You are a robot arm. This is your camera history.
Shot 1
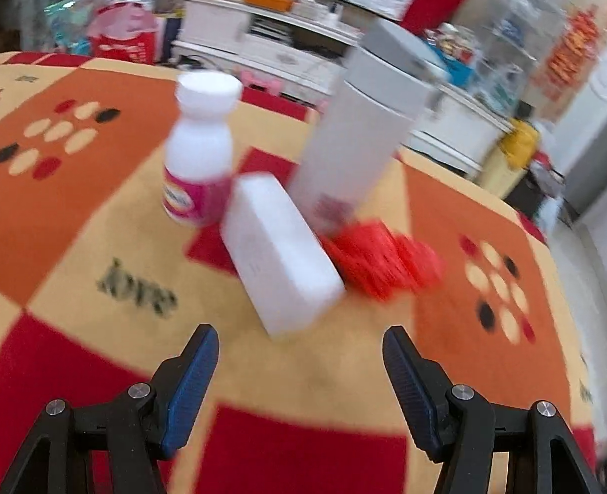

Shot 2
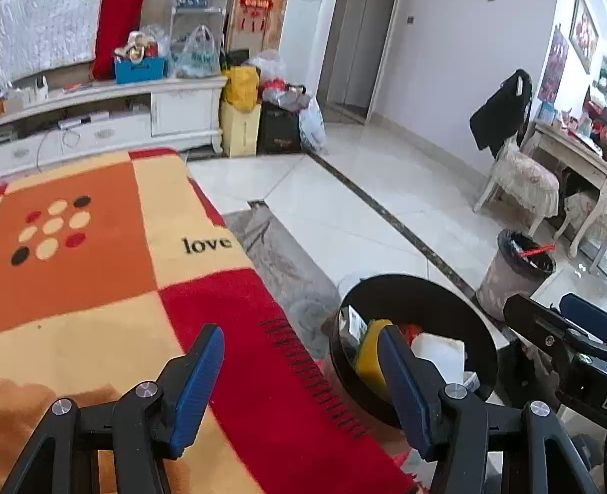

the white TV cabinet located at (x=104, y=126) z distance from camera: 132.0 cm
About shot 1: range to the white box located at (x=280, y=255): 15.6 cm
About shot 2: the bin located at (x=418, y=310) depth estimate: 39.3 cm
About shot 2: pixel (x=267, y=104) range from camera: 176.1 cm
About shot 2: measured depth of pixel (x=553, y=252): 171.1 cm
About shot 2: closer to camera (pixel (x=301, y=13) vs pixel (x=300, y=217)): Pixel (x=300, y=217)
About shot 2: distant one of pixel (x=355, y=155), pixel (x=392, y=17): Pixel (x=392, y=17)
